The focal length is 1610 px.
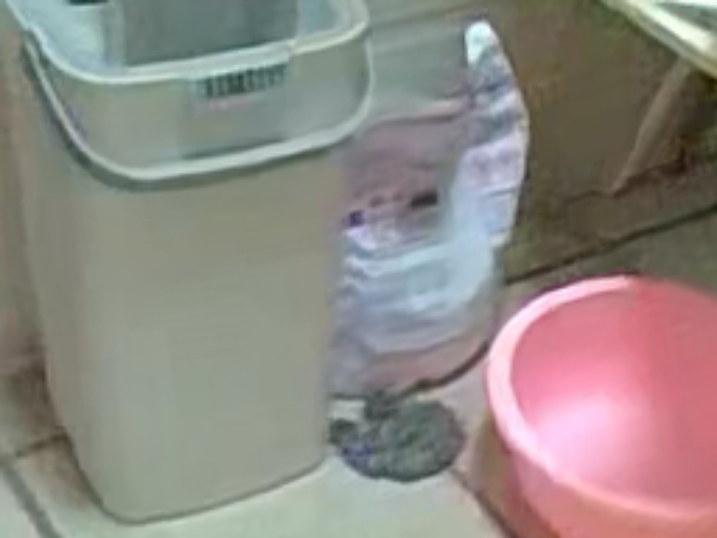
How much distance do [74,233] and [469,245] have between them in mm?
309

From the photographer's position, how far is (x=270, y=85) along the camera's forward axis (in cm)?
99.1

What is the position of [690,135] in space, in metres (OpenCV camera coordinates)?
(0.306, -0.123, 1.478)

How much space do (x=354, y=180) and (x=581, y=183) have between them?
35.7 centimetres

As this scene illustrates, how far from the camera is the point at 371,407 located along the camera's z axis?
1.290 m

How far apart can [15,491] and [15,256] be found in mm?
198

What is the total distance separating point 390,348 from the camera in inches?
49.86

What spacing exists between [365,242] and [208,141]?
25.6 centimetres

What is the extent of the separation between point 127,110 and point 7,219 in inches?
12.30

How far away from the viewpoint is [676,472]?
127.7 cm

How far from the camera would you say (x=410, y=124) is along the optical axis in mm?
1208

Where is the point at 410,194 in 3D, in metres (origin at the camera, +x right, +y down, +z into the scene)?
(0.040, -0.057, 1.247)

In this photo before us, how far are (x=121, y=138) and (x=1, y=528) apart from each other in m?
0.335

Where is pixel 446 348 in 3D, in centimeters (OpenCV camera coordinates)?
(7.1, 6.4, 129.1)

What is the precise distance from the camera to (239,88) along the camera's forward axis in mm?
988

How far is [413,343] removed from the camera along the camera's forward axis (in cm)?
127.3

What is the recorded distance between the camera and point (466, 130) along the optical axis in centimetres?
123.6

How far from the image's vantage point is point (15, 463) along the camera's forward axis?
1.234 m
